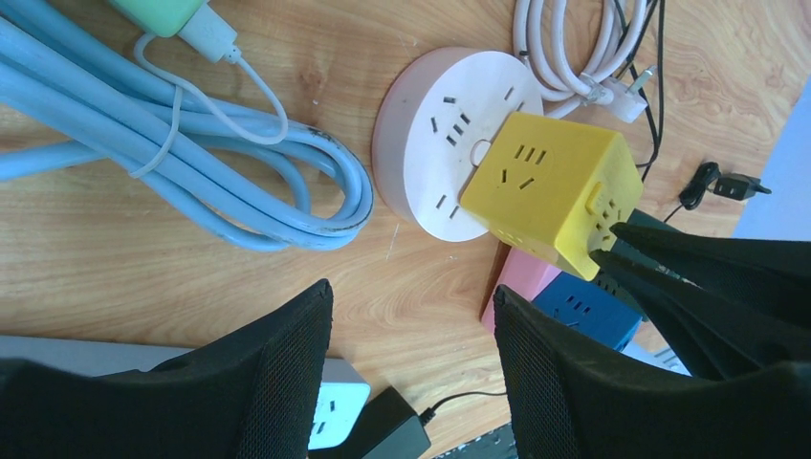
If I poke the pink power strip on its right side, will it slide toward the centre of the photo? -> yes
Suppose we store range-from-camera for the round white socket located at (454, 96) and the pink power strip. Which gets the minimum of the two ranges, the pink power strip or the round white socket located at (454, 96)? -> the round white socket
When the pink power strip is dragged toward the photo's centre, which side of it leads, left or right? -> left
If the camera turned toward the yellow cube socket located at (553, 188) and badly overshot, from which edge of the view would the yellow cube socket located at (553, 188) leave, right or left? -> left
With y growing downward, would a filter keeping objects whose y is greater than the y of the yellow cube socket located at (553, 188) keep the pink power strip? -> yes
